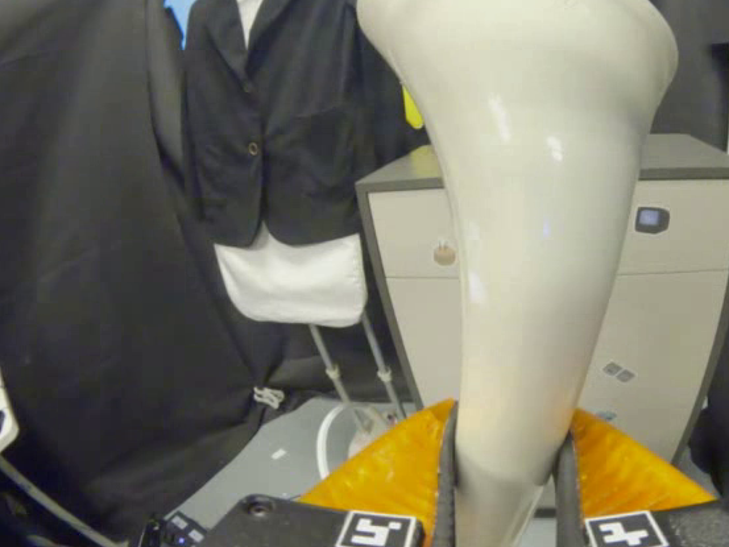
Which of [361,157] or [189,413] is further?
[189,413]

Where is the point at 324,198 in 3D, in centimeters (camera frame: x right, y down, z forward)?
(-7.0, -14.0, 70.4)

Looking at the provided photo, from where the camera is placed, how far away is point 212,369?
157.6 cm

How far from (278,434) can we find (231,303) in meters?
0.62

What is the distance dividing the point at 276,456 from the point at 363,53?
153.7 centimetres

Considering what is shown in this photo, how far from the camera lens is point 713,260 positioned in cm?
43.6

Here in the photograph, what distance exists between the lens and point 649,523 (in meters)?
0.05

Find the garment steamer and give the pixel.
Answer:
(521, 190)

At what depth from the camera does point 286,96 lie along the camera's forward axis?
26.22 inches

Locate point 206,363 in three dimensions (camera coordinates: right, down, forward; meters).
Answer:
(-0.648, 0.398, 1.552)

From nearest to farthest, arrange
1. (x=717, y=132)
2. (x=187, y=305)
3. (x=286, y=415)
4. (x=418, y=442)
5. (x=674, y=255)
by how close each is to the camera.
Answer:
(x=418, y=442) → (x=674, y=255) → (x=717, y=132) → (x=187, y=305) → (x=286, y=415)

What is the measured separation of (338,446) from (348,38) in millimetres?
1420

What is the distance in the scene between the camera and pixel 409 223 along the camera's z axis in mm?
591

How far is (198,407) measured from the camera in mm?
1524

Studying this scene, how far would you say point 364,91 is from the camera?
0.66 m

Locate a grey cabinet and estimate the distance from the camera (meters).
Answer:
(672, 282), 0.492 meters

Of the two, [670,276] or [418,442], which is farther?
[670,276]

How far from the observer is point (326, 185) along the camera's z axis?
0.69 m

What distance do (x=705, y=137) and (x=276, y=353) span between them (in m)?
1.77
